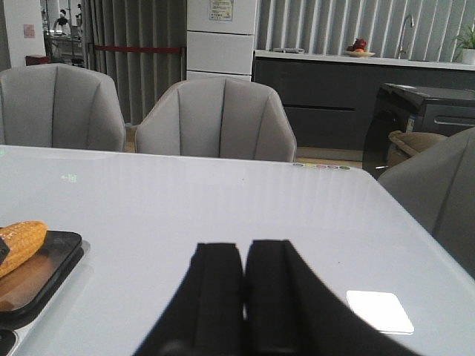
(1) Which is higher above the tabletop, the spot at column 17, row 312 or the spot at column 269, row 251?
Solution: the spot at column 269, row 251
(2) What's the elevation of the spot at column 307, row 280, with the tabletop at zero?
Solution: 21.8 centimetres
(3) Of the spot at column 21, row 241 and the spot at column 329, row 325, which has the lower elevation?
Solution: the spot at column 21, row 241
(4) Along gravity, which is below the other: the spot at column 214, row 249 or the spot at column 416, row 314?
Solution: the spot at column 416, row 314
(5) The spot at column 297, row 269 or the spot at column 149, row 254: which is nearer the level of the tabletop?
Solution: the spot at column 149, row 254
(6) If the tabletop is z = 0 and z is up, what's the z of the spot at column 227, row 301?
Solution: 21.5 centimetres
